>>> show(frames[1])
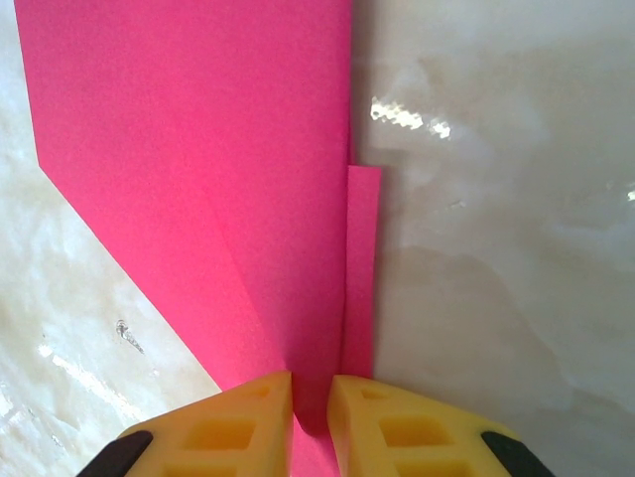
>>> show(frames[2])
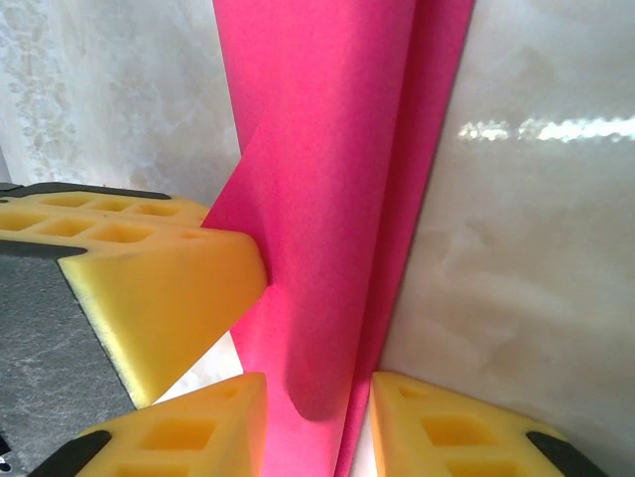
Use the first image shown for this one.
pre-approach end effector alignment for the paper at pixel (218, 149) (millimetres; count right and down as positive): (-23, -53)
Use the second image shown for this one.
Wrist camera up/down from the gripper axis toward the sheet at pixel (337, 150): up
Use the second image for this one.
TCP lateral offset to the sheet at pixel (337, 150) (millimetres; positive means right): 3
